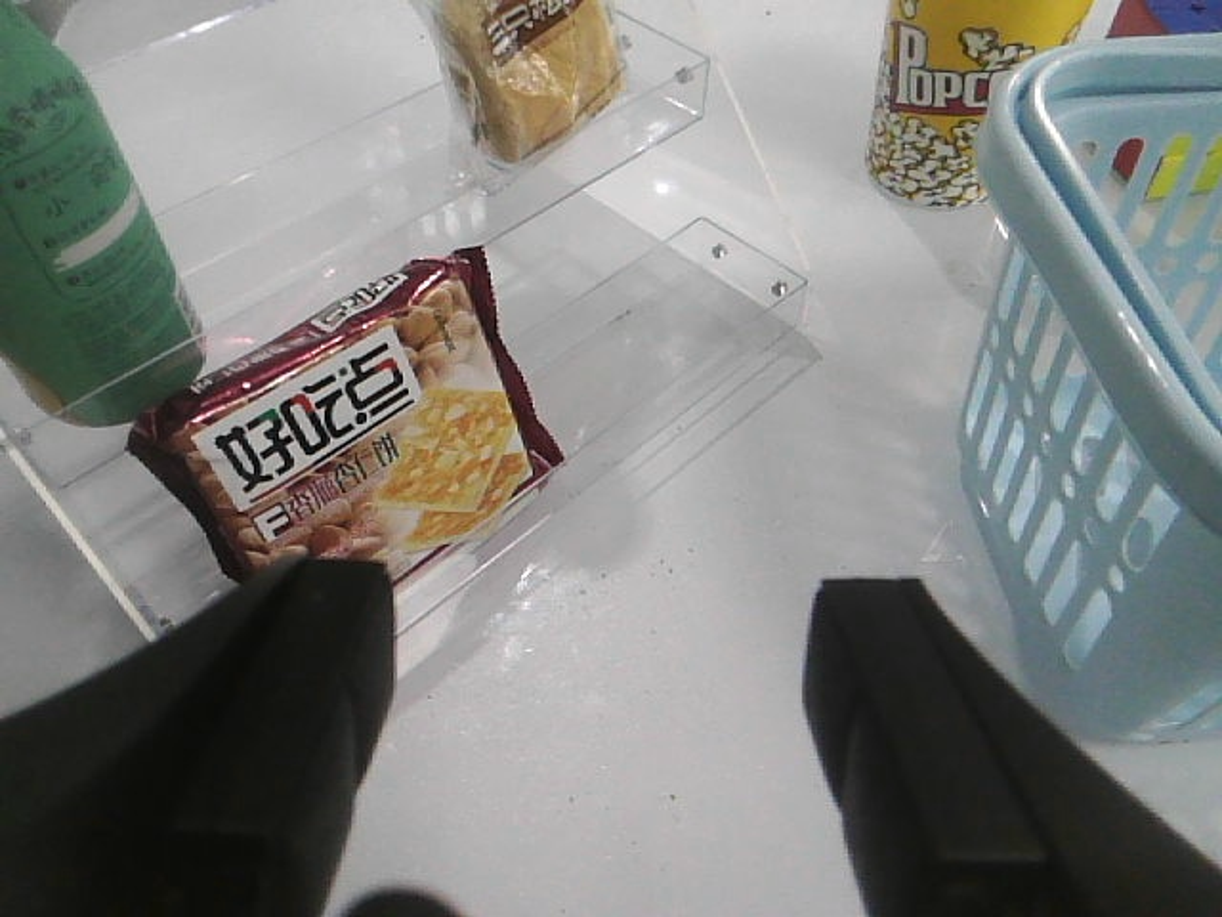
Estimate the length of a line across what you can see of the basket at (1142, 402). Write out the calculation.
True size ≈ 25.9 cm
Edge pixels: (1091, 44), (1091, 734)
Size in the image = 734 − 44 = 690 px
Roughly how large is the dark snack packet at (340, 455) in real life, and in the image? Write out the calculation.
True size ≈ 13.8 cm
Edge pixels: (204, 530), (512, 361)
Size in the image = √((512 − 204)² + (530 − 361)²) = 351 px
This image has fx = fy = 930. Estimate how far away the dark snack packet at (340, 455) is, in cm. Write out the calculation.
Distance = focal length × true size / size in the image = 930 × 13.8 / 351 = 36.6 cm
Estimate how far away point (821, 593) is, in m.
0.108
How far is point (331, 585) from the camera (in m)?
0.106
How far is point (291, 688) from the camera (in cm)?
8.8
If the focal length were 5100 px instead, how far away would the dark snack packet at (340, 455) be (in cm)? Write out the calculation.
Distance = focal length × true size / size in the image = 5100 × 13.8 / 351 = 200.5 cm
